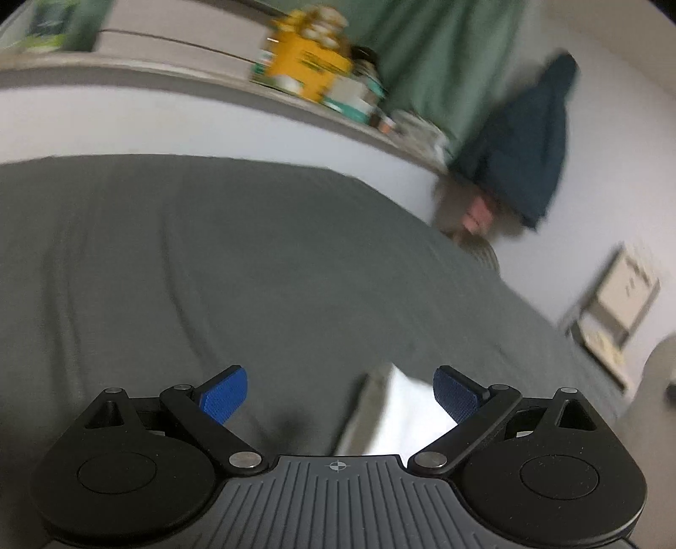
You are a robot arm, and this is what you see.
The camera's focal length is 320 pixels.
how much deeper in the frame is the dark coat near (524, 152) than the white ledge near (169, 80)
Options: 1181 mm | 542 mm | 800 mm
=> 800 mm
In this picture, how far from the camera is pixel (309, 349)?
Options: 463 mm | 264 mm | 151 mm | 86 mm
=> 264 mm
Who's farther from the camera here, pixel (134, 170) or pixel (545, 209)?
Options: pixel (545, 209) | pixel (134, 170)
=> pixel (545, 209)
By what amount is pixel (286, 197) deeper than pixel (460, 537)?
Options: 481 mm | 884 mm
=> 481 mm
